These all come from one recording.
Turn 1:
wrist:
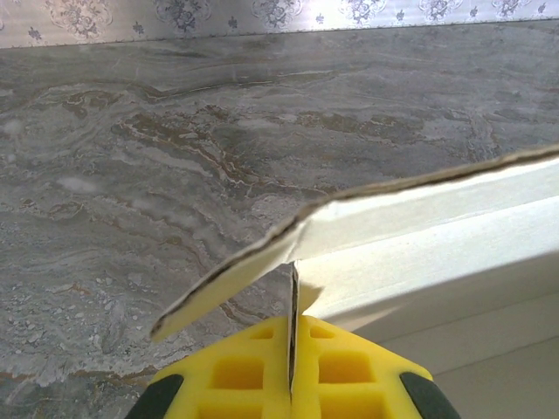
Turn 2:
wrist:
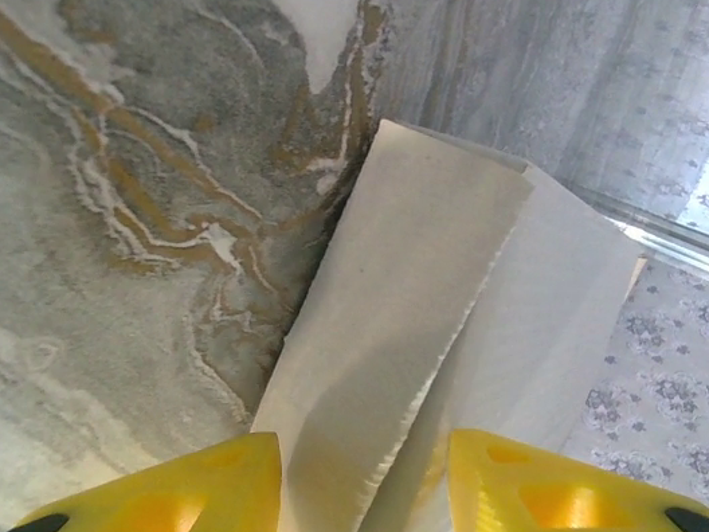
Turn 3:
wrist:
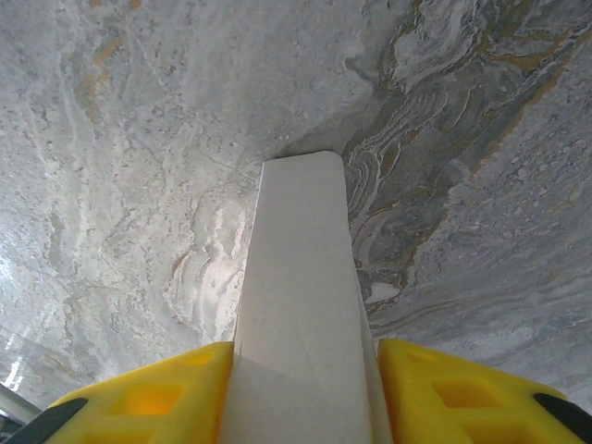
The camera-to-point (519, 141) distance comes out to 134 millimetres.
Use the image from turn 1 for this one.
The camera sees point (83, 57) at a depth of 394 millimetres.
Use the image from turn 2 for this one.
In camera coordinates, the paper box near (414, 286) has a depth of 85 millimetres.
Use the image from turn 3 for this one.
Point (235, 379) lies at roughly 77 millimetres from the camera.
